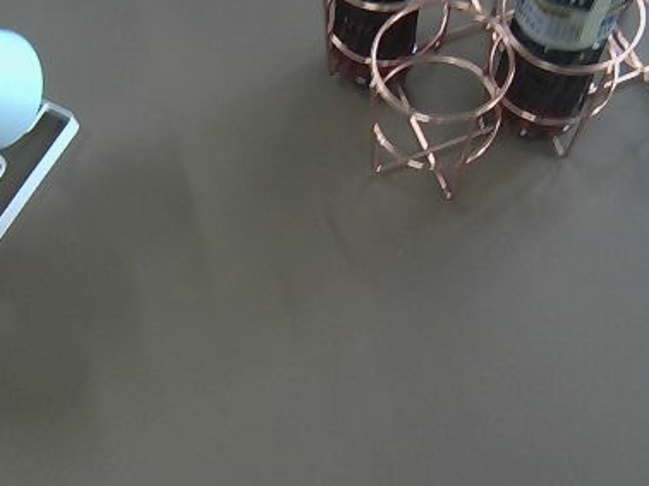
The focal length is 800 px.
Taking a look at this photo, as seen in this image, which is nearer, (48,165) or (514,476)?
(514,476)

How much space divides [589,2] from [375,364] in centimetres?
24.3

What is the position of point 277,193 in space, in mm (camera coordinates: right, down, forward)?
(-32, -34, 543)

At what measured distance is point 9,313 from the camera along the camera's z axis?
1.720 ft

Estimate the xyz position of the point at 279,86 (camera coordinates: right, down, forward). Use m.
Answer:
(-0.032, -0.112, 0.571)

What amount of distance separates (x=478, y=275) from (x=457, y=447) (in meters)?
0.110

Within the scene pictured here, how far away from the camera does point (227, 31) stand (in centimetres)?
59.0

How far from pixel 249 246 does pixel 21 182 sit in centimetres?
16.9

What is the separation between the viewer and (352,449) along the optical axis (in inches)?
18.97

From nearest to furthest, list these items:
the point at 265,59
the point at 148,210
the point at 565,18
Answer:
1. the point at 565,18
2. the point at 148,210
3. the point at 265,59

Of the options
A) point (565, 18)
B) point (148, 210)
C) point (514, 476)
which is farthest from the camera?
point (148, 210)

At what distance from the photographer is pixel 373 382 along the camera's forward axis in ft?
1.624

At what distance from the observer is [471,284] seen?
1.683ft

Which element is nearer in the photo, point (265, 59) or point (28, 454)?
point (28, 454)

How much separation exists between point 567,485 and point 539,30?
26.4 cm

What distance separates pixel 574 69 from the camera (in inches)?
18.52

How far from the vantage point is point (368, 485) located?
47.4 centimetres

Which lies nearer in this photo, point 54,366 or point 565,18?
point 565,18

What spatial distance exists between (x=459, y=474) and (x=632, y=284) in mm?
164

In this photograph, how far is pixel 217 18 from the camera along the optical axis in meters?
0.595

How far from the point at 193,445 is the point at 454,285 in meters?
0.192

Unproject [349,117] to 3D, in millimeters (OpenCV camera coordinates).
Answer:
(17, -88, 560)

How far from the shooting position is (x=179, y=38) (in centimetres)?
59.0
